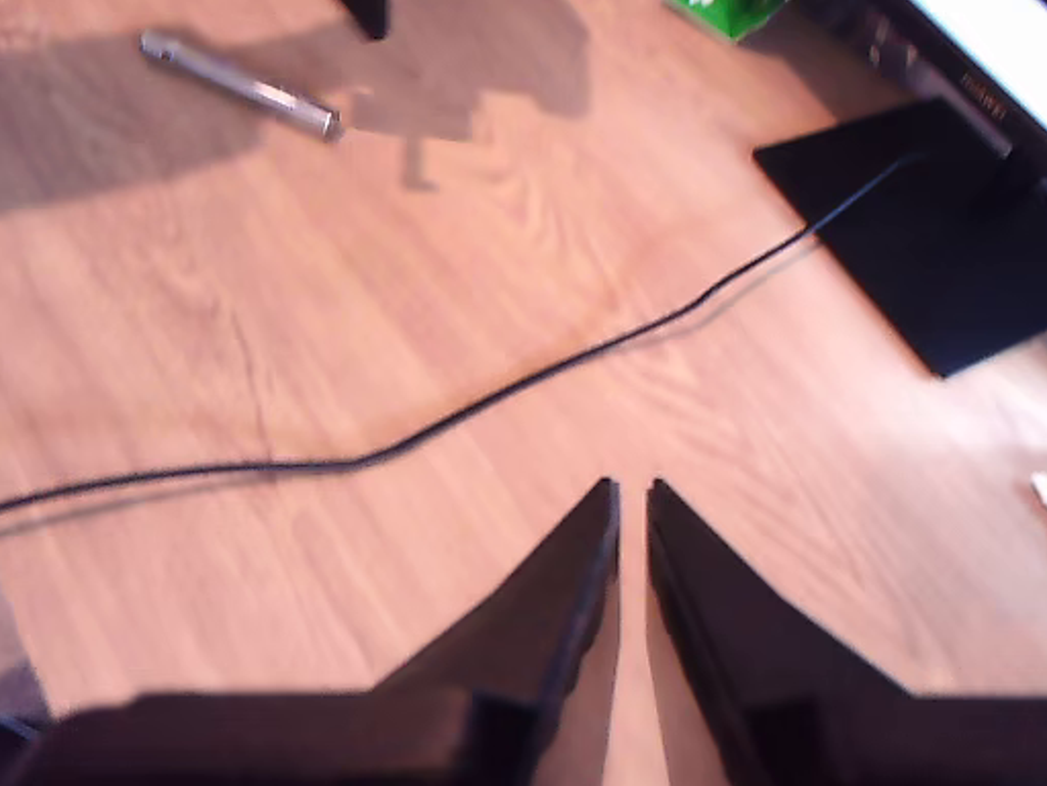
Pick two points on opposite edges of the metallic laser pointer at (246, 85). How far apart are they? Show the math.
True size ≈ 11.8 cm
Edge pixels: (141, 37), (340, 129)
Size in pixels = sqrt((340 - 141)^2 + (129 - 37)^2) = 219 px
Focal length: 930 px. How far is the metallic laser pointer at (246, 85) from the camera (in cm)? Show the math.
Distance from the camera = focal length * true size / size in pixels = 930 * 11.8 / 219 = 50.1 cm
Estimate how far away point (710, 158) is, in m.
0.582
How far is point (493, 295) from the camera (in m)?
0.475
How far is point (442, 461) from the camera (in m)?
0.413
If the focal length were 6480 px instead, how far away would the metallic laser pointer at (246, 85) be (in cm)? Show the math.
Distance from the camera = focal length * true size / size in pixels = 6480 * 11.8 / 219 = 349.2 cm
